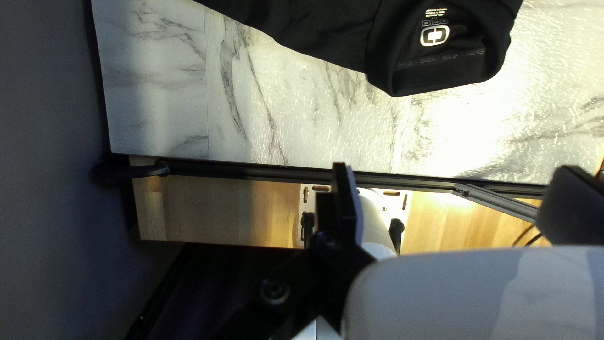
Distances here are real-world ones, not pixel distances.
[request] Distance from the spot at pixel column 526, row 112 to the spot at pixel column 236, row 127?
[reply] around 0.440 meters
[request] Distance from the spot at pixel column 196, row 171 to the spot at pixel column 417, row 157?
[reply] around 0.356 meters
[request] Distance from the spot at pixel column 392, row 295 to the spot at pixel column 303, row 157?
[reply] around 0.482 meters
[request] How much distance separates the camera from the spot at pixel column 236, row 127?
[reply] around 0.530 meters
[request] Work out how far the spot at pixel column 303, row 157 is from the camera's viewpoint.
[reply] around 0.547 meters
[request] Let me know the depth of the spot at pixel column 392, row 295.
[reply] around 0.068 meters
[request] The spot at pixel column 417, row 157 is less than 0.2 meters from camera, true? Write 1 for yes and 0 for no.
[reply] 0
[request] Compute the depth of the spot at pixel column 196, row 171 in camera coordinates.
[reply] around 0.548 meters
